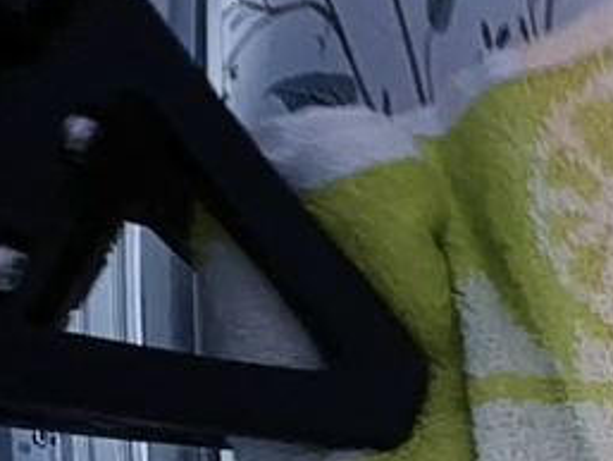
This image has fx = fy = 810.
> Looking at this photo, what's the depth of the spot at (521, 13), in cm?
14.2
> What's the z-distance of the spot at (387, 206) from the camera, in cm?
12.9
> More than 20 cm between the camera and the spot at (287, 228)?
nope
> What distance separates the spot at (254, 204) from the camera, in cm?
11.6
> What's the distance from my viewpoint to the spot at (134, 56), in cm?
11.2
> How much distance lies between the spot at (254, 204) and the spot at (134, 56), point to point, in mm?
27
